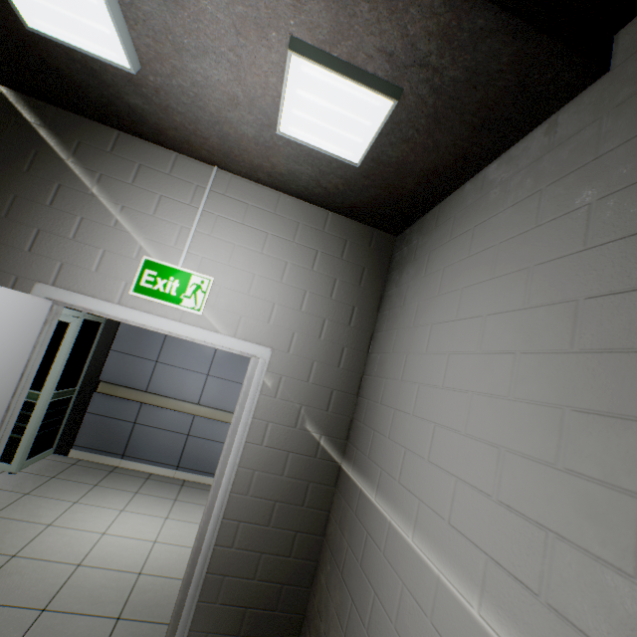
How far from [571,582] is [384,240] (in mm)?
2261

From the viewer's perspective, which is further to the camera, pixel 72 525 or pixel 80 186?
pixel 72 525

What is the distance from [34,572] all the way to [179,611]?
1.82 m

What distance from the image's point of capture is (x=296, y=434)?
7.52ft

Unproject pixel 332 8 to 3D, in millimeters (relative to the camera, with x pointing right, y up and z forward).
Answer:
(52, 1124, 1154)

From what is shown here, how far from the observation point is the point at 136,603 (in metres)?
2.51

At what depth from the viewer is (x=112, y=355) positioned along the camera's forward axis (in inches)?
196

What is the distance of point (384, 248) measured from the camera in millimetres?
2621

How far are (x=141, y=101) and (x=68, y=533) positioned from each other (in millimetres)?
3819

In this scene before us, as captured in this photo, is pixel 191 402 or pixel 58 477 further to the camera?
pixel 191 402

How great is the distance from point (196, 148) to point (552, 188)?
6.96 feet

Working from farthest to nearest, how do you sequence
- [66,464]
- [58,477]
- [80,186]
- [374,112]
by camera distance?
1. [66,464]
2. [58,477]
3. [80,186]
4. [374,112]

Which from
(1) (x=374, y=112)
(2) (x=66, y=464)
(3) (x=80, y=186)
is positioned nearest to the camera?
(1) (x=374, y=112)

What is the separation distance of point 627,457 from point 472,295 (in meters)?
0.85

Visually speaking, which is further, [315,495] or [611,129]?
[315,495]

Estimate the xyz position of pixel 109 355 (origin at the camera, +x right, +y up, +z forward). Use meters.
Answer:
(-3.25, -0.58, 4.96)

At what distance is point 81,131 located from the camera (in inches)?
86.4

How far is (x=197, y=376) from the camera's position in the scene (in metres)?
5.21

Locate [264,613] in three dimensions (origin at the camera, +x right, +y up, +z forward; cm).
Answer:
(-36, -196, 211)

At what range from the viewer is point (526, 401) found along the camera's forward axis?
3.41 feet

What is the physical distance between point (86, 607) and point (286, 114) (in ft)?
11.8

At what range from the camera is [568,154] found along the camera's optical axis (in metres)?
1.18

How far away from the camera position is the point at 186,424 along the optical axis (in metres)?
5.09
